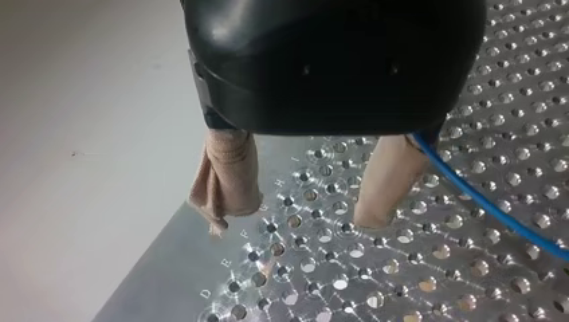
From the camera's viewpoint, is the spot at (69,189) closer in than the spot at (529,94)?
A) Yes
B) No
B)
What depth would a depth sensor at the camera report for the spot at (118,116)?
A) 549.4 centimetres
B) 130.3 centimetres
C) 267.5 centimetres
B)
Report the depth value at the spot at (53,238).
A) 60.8 centimetres
B) 109.2 centimetres
B)
Guess how far the spot at (148,256) is from the lens.
A) 24.6 centimetres
B) 43.8 centimetres
C) 77.8 centimetres
D) 138.4 centimetres
A)
How far back from the lens is the spot at (270,175)?
A) 13.3 centimetres
B) 104.9 centimetres
C) 26.5 centimetres
D) 52.7 centimetres
C)
From where this photo was taken, how far away is the spot at (42,208)?
A) 114.9 centimetres
B) 176.0 centimetres
C) 269.7 centimetres
A)
